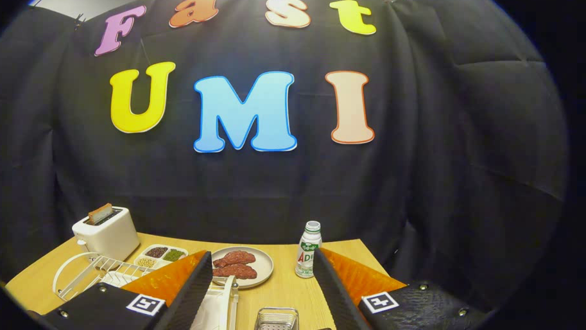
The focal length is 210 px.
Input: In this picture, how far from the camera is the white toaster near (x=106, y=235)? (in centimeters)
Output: 38.7 cm.
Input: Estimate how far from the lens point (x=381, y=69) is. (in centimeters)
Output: 69.4 cm.
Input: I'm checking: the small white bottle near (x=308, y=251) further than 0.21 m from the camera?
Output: Yep.
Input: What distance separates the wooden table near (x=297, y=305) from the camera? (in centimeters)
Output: 39.5 cm.
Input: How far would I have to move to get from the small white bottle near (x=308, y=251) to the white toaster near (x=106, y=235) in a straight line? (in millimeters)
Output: 569 mm.
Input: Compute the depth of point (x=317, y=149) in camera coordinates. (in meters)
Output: 0.704 m.
